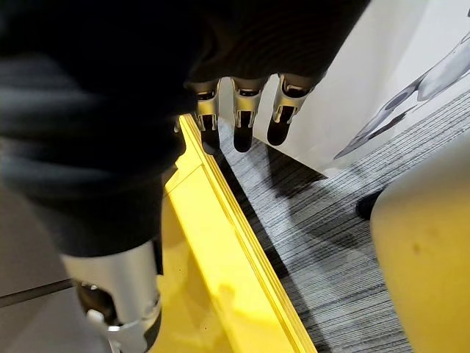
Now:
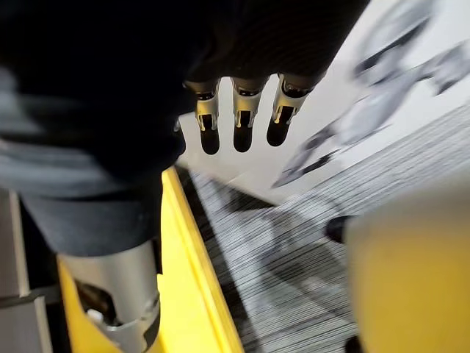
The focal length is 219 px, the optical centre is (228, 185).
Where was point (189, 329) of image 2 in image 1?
[245, 304]
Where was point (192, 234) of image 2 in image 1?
[237, 211]
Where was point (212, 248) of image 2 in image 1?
[253, 225]
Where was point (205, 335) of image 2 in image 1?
[263, 310]
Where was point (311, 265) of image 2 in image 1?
[363, 235]
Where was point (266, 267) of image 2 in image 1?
[313, 240]
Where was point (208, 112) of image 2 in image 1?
on the gripper
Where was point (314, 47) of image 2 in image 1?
on the gripper
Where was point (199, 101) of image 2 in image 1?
on the gripper
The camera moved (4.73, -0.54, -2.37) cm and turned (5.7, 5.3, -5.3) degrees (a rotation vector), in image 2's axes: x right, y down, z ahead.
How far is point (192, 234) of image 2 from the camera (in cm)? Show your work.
Same point in image 1: (237, 211)
Lens distortion: small
Without the rotation = (237, 211) rotated by (-5.7, -5.3, 5.3) degrees = (213, 233)
Disparity in x = 213 - 192 = 21 px
Pixels from centre = 213 - 228 = -15 px
Depth = (focal length * move right - pixels from centre * move ahead) / disparity = (219 * 4.73 - (-15) * (-2.37)) / 21 = (1035.87 - 35.55) / 21 = 1000.32 / 21 = 47.6 cm
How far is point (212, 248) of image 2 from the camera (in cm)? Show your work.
Same point in image 1: (253, 225)
Lens distortion: small
Without the rotation = (253, 225) rotated by (-5.7, -5.3, 5.3) degrees = (228, 249)
Disparity in x = 228 - 212 = 16 px
Pixels from centre = 228 - 228 = 0 px
Depth = (focal length * move right - pixels from centre * move ahead) / disparity = (219 * 4.73 - 0 * (-2.37)) / 16 = (1035.87 - 0) / 16 = 1035.87 / 16 = 64.7 cm
